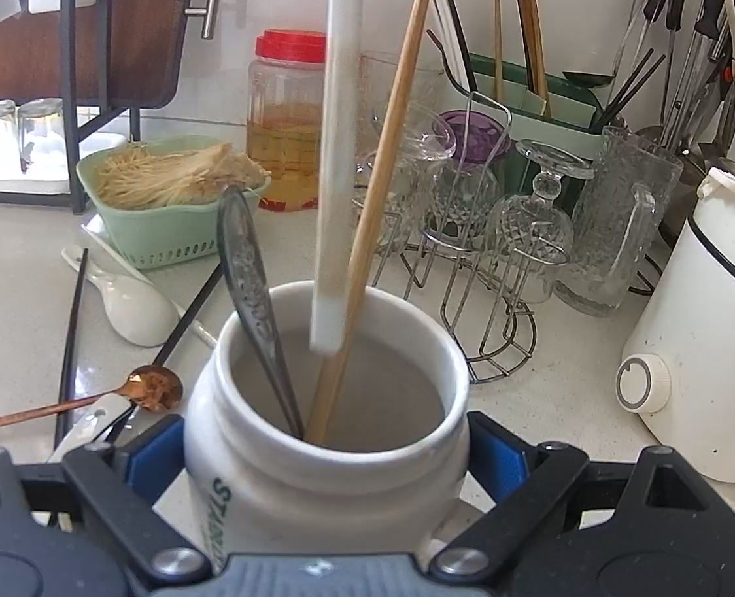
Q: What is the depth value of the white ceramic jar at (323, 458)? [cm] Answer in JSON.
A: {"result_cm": 8.4}
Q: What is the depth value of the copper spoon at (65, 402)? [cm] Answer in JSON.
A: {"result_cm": 21.9}
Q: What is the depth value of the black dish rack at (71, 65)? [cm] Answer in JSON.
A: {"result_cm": 31.1}
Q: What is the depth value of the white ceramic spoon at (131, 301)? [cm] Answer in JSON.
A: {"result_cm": 28.6}
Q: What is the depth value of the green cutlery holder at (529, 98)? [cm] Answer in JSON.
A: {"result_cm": 41.4}
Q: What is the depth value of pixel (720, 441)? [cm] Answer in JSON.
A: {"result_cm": 24.9}
